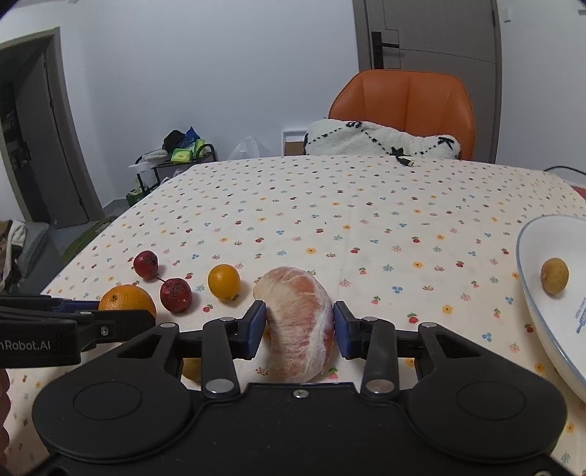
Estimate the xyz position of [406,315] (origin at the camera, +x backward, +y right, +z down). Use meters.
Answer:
(-0.165, 0.069, 0.048)

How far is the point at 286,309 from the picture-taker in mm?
136

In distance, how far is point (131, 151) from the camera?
76.51 inches

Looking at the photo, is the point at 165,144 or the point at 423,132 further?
the point at 165,144

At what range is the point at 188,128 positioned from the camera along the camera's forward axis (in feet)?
5.719

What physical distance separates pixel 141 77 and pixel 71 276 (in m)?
2.085

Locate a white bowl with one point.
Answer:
(531, 293)

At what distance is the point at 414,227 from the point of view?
0.808ft

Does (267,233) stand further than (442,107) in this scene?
No

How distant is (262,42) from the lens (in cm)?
132.4

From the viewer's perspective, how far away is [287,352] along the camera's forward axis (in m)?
0.119

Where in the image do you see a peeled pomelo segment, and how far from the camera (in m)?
(299,322), 0.128 m

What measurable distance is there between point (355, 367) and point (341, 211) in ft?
0.597

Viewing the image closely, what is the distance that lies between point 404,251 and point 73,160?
113.57 inches

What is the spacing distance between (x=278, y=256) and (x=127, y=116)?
7.658 ft

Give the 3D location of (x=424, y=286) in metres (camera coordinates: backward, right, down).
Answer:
(-0.183, 0.090, 0.032)

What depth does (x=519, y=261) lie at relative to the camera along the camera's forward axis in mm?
133

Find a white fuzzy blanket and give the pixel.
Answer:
(381, 143)

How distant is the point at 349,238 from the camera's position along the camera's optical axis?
0.798 ft

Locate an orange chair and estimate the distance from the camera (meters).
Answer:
[410, 99], 0.745 meters

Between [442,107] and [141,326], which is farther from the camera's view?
[442,107]
